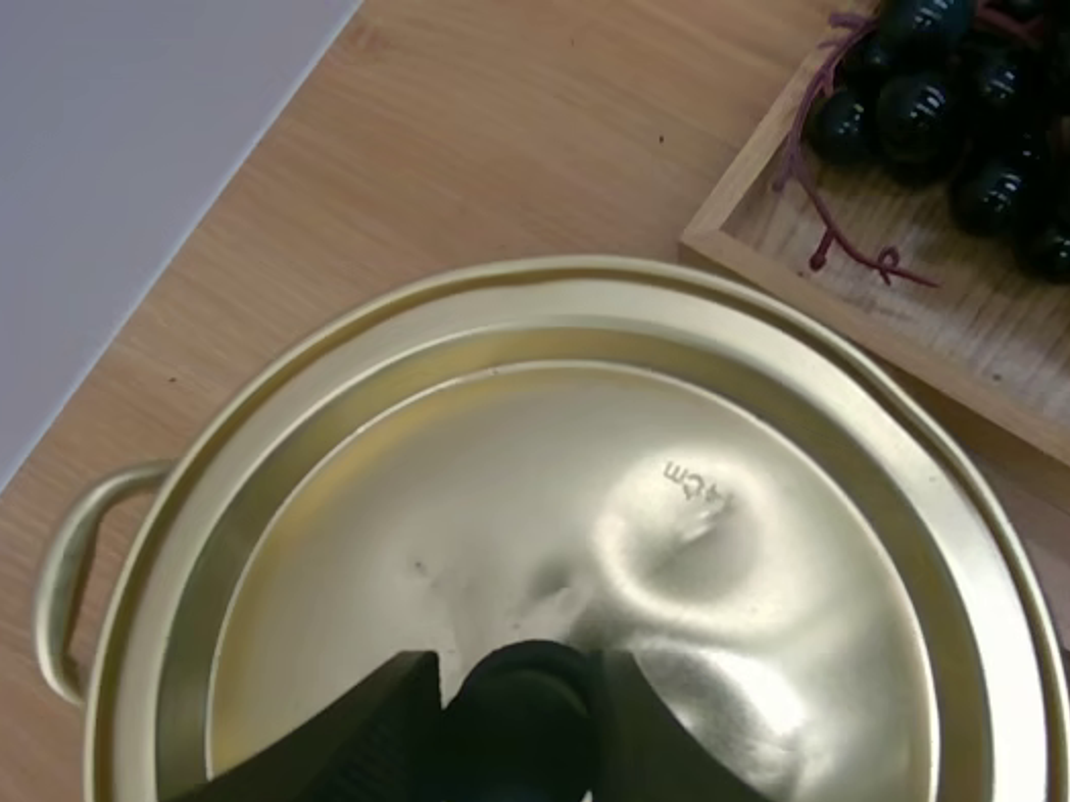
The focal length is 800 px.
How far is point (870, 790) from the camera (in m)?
0.13
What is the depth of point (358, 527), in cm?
14.8
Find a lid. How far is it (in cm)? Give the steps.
Position in the image: (589, 454)
Edges: (156, 506), (1058, 658)
Size in pixels = √((1058 − 156)² + (658 − 506)²) = 915 px
Real size ≈ 15.7 cm
Depth = focal length × real size / size in pixels = 800 × 15.7 / 915 = 13.7 cm
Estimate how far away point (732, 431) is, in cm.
14.2
